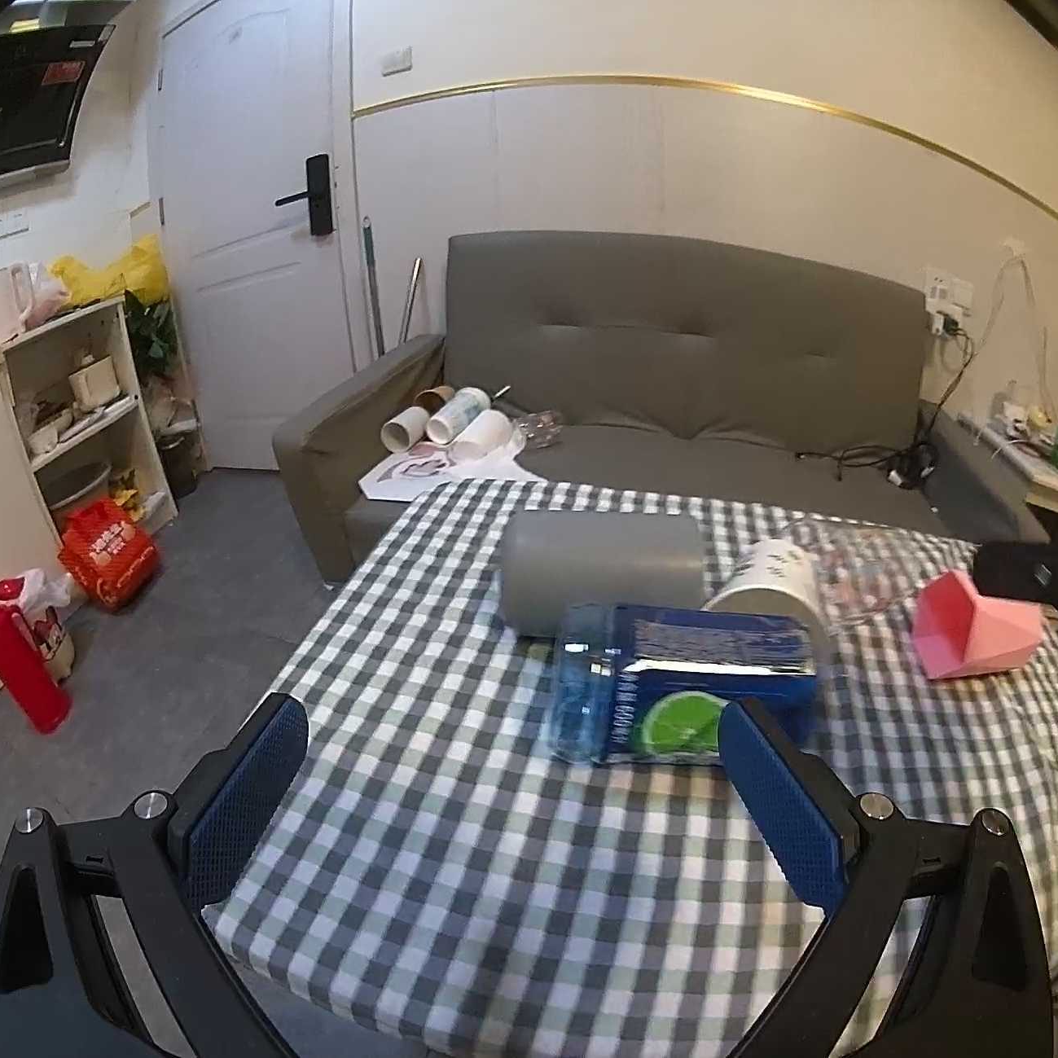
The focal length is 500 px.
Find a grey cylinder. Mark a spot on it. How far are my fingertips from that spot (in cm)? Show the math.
Where the fingertips would meet: pixel (511, 688), depth ≈ 13.1 cm
Grey cylinder: pixel (564, 559), depth ≈ 24.3 cm
Ahead = object depth - fingertip depth = 24.3 - 13.1 = 11.2 cm
Right of the fingertips ≈ 2.5 cm
Down from the fingertips ≈ -3.4 cm
Distance = √(ahead² + right² + down²) = √(11.2² + 2.5² + (-3.4)²) = 12.0 cm
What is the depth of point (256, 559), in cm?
127.0
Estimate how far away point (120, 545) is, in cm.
106.7
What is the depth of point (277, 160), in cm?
100.7
